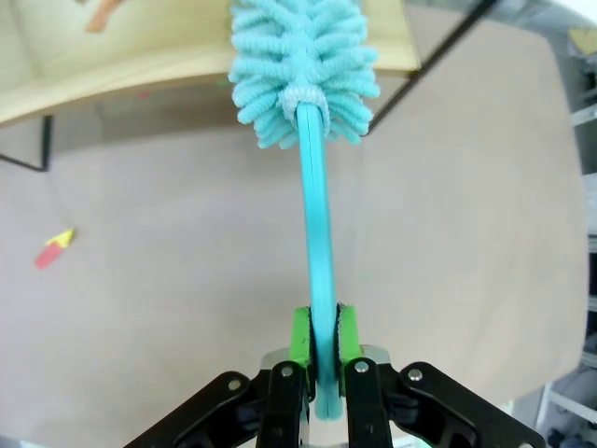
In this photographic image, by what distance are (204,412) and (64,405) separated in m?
0.421

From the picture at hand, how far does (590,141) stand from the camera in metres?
1.526

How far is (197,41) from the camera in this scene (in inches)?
7.98

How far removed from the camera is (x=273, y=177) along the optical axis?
1.212ft

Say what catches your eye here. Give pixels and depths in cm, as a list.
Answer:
- fluffy duster [301, 70]: 14.3 cm

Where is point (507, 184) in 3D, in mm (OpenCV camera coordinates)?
(285, -62, 407)

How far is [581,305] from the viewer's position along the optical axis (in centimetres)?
42.7

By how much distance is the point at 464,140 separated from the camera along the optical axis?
40.0 centimetres

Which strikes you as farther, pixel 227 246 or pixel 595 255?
pixel 595 255

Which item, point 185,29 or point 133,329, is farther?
point 133,329

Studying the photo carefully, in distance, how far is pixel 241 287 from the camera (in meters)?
0.364

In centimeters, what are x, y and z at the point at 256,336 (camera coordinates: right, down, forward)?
(-5.1, 12.0, 36.5)

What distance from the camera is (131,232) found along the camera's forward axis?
0.349 m

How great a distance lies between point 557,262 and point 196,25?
55.3 cm

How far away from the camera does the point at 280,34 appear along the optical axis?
5.77 inches

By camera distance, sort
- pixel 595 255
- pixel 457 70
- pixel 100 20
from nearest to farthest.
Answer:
pixel 100 20 < pixel 457 70 < pixel 595 255

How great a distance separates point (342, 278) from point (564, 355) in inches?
16.96

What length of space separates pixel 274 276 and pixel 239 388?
27.1cm
